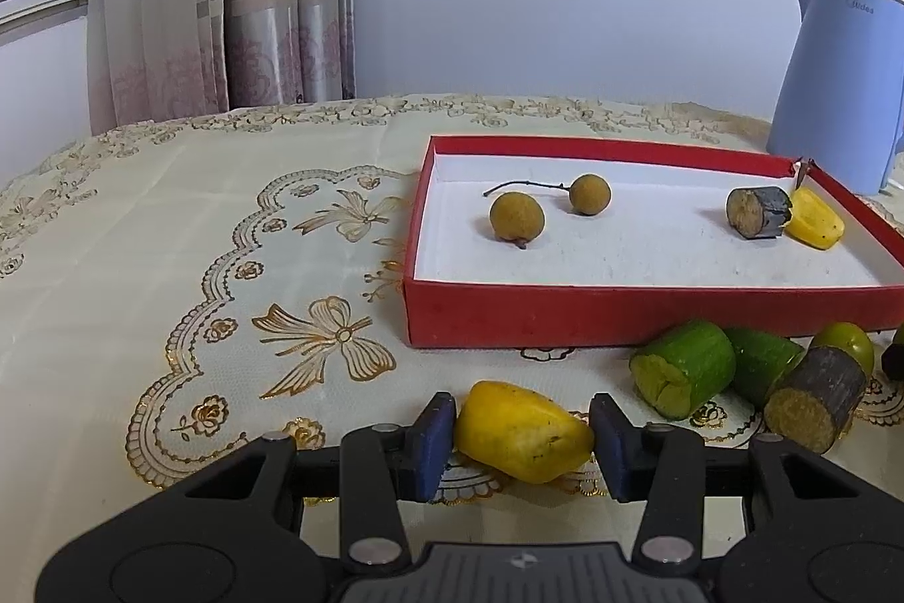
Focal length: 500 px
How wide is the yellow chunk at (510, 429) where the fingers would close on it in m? 0.026m
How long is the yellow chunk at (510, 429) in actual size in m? 0.040m
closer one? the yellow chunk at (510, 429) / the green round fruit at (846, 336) the yellow chunk
